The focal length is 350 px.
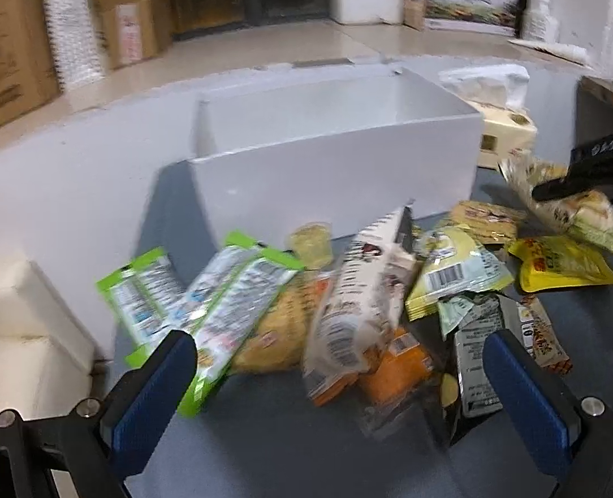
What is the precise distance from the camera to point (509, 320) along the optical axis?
0.21 m

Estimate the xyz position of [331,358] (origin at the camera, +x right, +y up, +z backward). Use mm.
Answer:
(14, -65, -199)

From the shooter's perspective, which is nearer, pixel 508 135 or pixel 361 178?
pixel 361 178

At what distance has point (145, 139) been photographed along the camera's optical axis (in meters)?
0.49

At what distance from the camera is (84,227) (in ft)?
1.89

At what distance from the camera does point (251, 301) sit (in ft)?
0.85

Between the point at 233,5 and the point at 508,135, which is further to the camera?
the point at 233,5

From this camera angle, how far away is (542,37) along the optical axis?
59.1cm

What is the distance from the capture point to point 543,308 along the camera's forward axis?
0.25m

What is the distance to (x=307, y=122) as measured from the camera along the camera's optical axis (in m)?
0.47

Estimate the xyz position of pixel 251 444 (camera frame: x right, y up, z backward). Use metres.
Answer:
(-0.042, -0.138, -0.217)

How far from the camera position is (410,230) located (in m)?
0.27

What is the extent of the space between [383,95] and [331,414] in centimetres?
43.2

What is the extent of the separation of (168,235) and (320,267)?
0.627ft

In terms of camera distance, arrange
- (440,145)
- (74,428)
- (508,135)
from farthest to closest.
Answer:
(508,135) > (440,145) > (74,428)

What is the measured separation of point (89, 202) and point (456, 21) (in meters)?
0.93

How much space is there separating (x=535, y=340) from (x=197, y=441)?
0.27 metres

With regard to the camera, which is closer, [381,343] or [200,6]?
[381,343]

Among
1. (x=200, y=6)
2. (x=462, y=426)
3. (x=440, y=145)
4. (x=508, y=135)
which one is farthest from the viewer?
(x=200, y=6)

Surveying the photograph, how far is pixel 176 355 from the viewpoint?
100 millimetres

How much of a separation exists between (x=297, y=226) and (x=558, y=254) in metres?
0.27

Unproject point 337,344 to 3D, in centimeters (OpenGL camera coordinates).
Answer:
(1.7, -5.6, -19.9)

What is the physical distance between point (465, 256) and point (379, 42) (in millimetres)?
511
